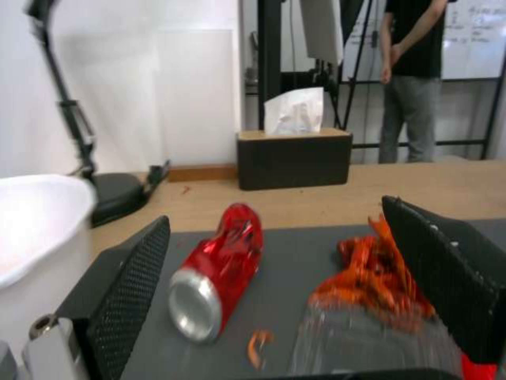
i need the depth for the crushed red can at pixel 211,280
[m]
I'd estimate 0.223 m.

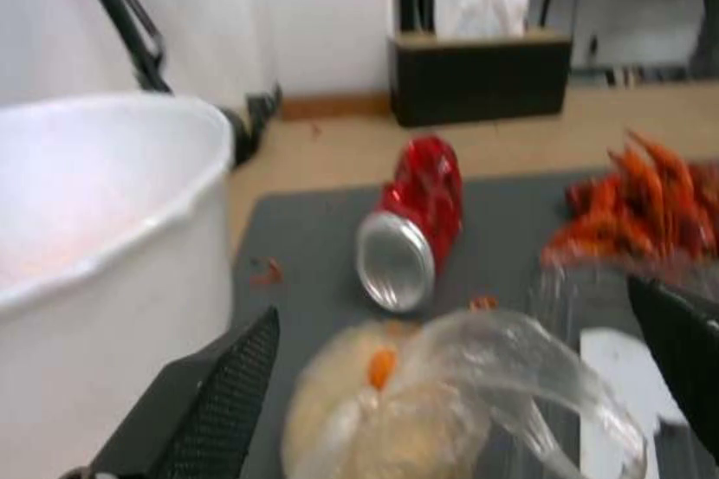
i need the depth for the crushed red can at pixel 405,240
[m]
I'd estimate 0.255 m.

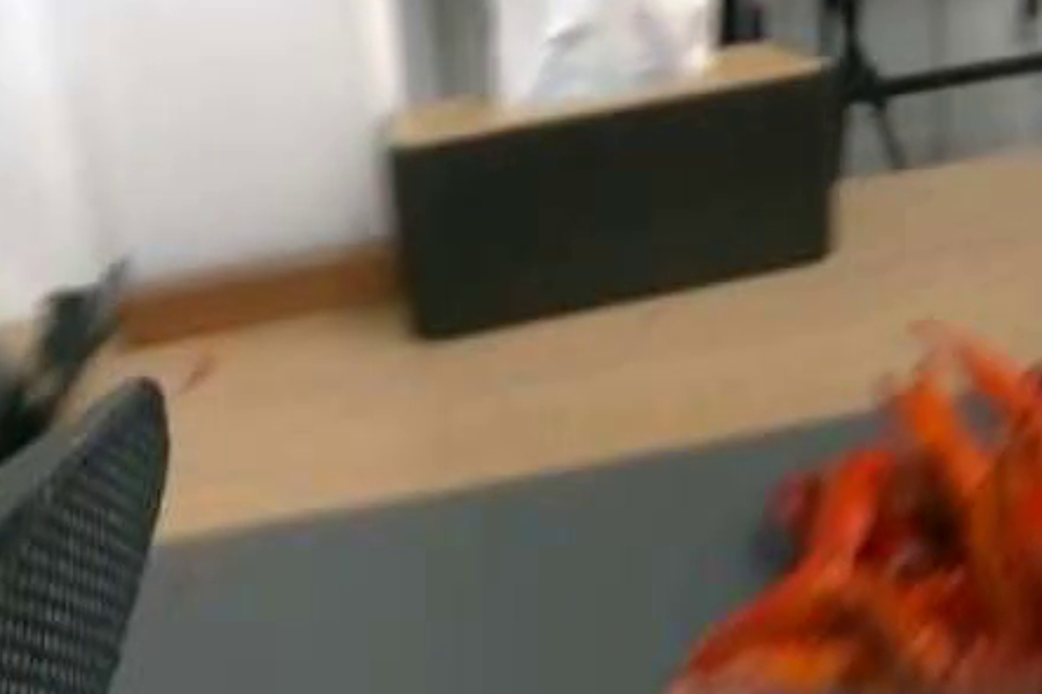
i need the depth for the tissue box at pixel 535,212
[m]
I'd estimate 0.570 m.

